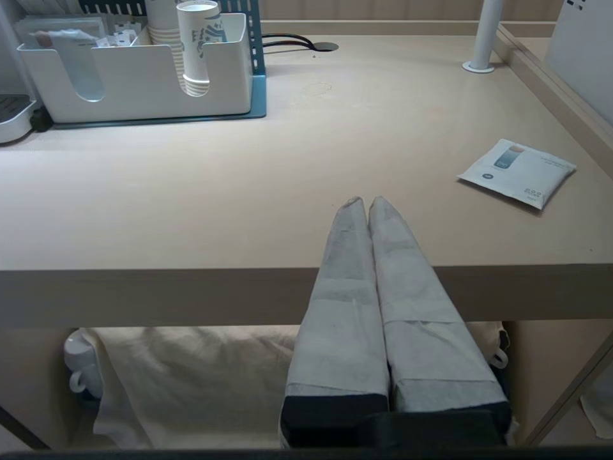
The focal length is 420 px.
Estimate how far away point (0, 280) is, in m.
0.387
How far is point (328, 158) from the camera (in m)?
0.517
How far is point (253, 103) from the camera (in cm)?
62.6
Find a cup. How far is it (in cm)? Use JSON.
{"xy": [198, 20], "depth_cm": 51.9}
